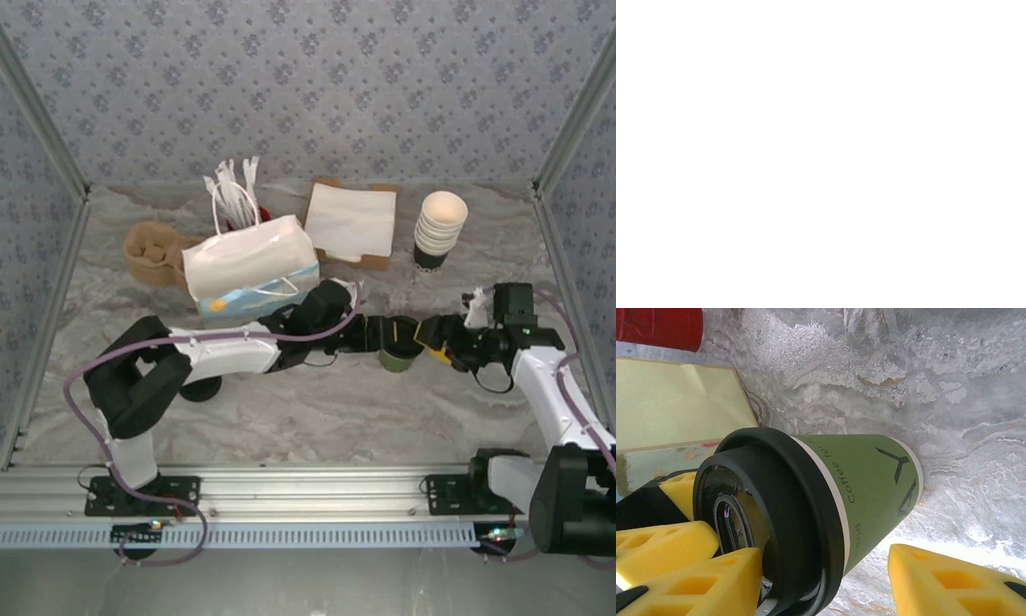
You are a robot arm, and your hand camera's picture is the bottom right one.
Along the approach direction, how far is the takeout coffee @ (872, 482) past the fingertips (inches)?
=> 1.3 inches
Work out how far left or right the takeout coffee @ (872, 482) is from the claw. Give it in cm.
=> Right: 2.3 centimeters
